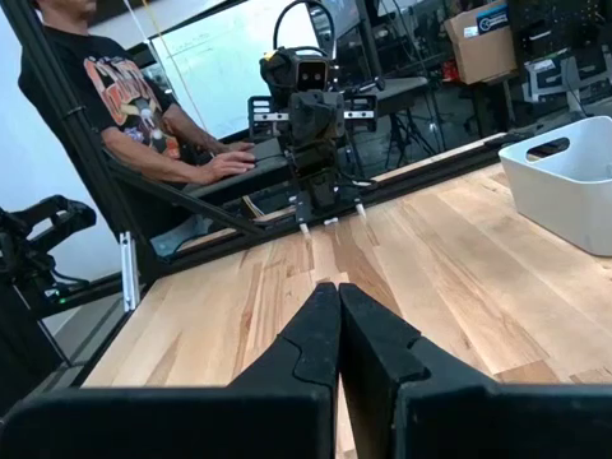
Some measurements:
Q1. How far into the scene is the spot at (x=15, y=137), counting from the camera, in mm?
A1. 2662 millimetres, roughly.

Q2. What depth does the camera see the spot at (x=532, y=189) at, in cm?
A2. The depth is 46.3 centimetres.

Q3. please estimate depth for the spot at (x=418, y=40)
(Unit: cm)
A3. Roughly 339.0 centimetres from the viewpoint.

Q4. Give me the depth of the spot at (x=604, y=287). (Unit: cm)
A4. Approximately 35.5 centimetres.

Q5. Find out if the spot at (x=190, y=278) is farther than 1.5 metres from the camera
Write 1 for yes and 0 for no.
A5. 0

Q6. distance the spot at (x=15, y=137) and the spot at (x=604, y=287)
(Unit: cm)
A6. approx 323.2 centimetres

